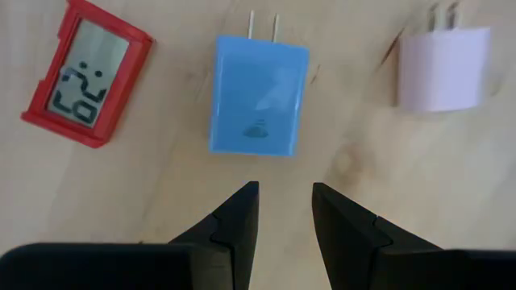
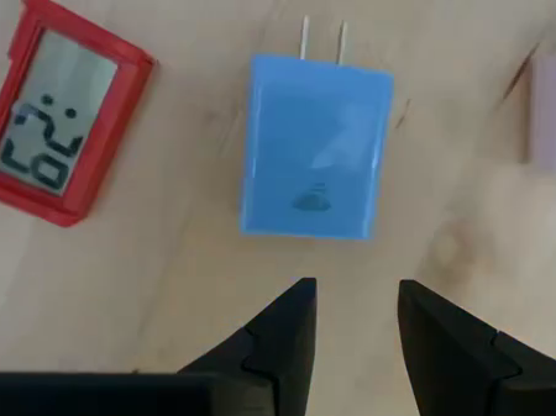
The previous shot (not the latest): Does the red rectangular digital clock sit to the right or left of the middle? left
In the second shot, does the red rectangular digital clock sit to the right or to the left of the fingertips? left
